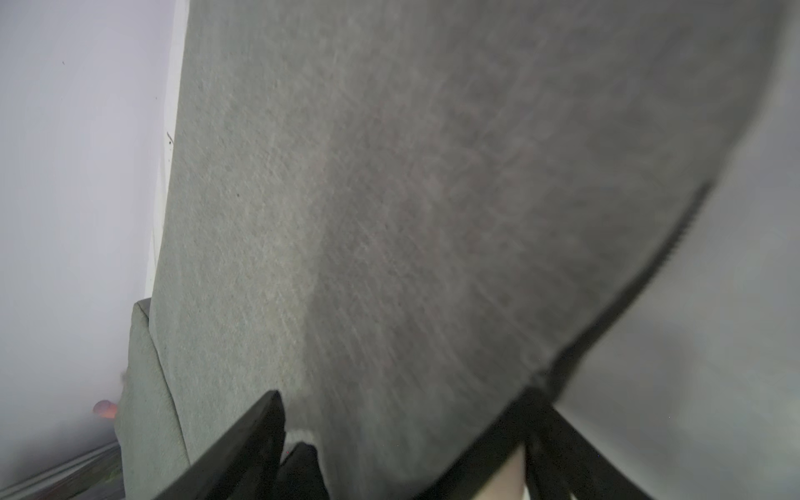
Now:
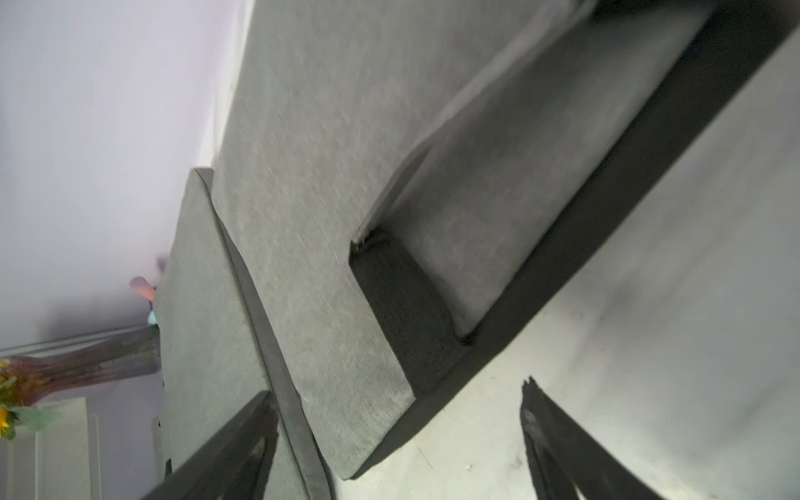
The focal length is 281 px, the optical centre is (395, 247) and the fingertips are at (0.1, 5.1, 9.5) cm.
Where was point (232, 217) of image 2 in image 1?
[164, 364]
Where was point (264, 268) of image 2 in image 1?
[193, 422]
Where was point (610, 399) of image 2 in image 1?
out of view
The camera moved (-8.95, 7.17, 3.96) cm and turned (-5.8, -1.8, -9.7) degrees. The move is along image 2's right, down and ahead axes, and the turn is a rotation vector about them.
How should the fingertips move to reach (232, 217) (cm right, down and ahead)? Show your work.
In image 1: (164, 364)
Lens distortion: small, but non-square pixels can throw off triangulation
Depth by eye ≈ 27.6 cm
Right of the camera ≈ -16.1 cm
Down from the camera ≈ -2.8 cm
From the fingertips = (right, down, depth) − fingertips = (-16.1, -2.8, 27.6) − (0.1, 5.1, 9.5) = (-16.2, -7.9, 18.1) cm
Would closing now pinch that exact spot? no
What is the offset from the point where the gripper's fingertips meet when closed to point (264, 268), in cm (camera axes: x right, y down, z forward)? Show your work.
In image 1: (193, 422)
Lens distortion: small, but non-square pixels can throw off triangulation
Depth by eye ≈ 22.6 cm
Right of the camera = (x − centre x) × depth / focal length = (264 − 395) × 22.6 / 281 = -10.5 cm
Down from the camera = (y − centre y) × depth / focal length = (268 − 247) × 22.6 / 281 = 1.7 cm
From the fingertips = (right, down, depth) − fingertips = (-10.5, 1.7, 22.6) − (0.1, 5.1, 9.5) = (-10.6, -3.4, 13.1) cm
Would closing now pinch that exact spot? no
